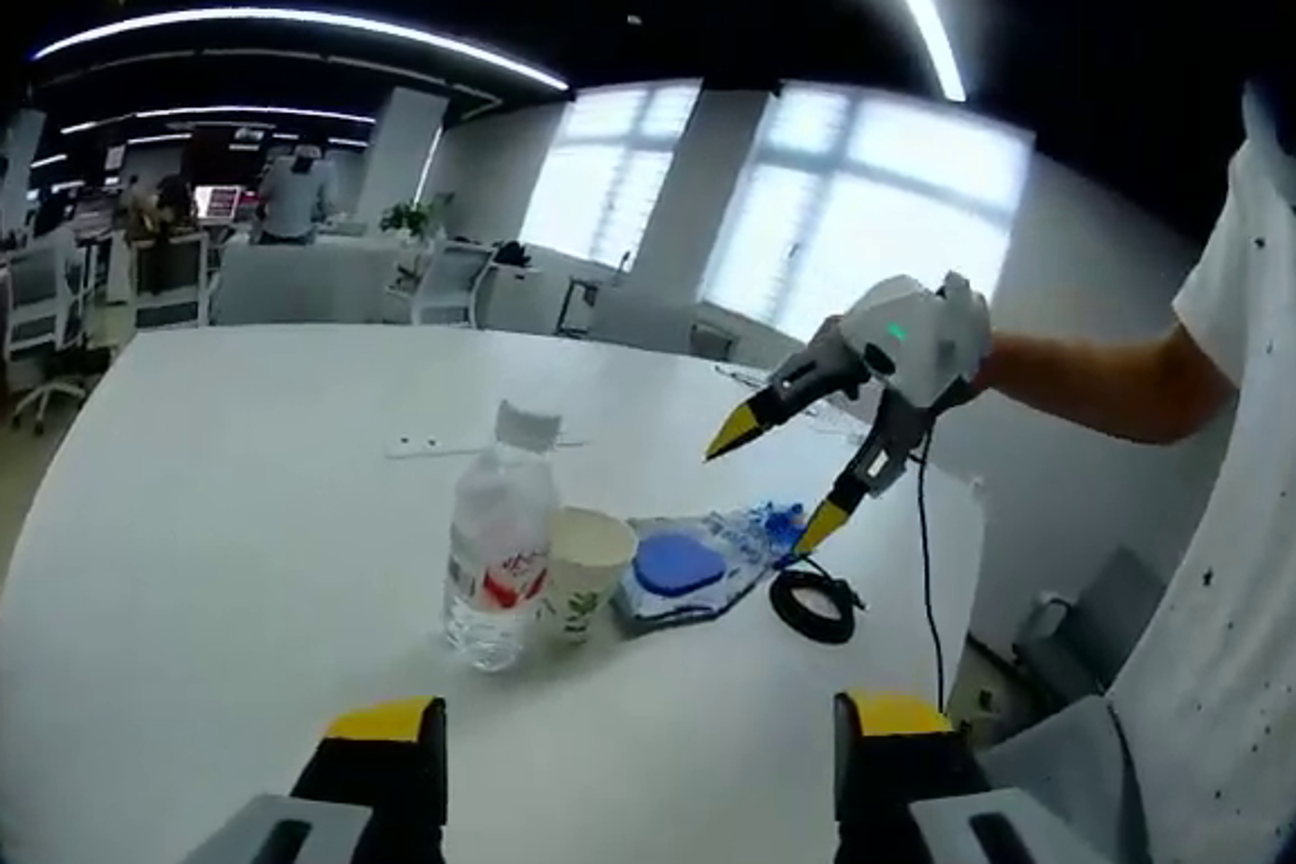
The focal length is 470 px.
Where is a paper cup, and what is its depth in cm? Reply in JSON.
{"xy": [583, 572], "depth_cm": 29.9}
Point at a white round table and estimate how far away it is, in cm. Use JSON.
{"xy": [246, 543], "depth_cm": 28.0}
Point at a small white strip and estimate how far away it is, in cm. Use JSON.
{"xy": [428, 446], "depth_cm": 50.9}
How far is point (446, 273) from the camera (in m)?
2.170
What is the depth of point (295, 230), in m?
1.717
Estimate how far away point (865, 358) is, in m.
0.247
